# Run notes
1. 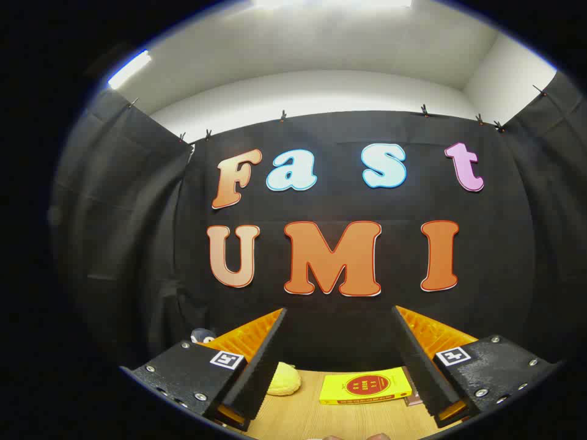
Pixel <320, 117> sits 0.91 meters from the camera.
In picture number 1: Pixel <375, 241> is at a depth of 0.67 meters.
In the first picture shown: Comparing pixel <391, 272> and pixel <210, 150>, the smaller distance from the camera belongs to pixel <391, 272>.
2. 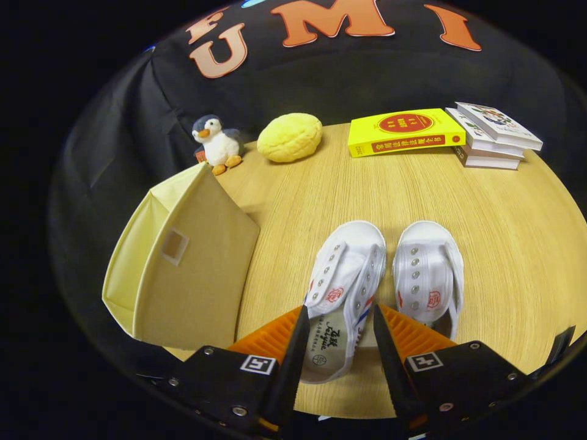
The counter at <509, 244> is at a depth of 0.16 meters.
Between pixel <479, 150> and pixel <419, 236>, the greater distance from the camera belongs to pixel <479, 150>.
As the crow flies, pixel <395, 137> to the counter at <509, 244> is 0.31 meters.
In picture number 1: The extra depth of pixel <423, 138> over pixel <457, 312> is 0.22 meters.
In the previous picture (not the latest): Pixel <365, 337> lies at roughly 0.58 meters from the camera.
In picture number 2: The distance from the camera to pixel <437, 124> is 0.30 meters.
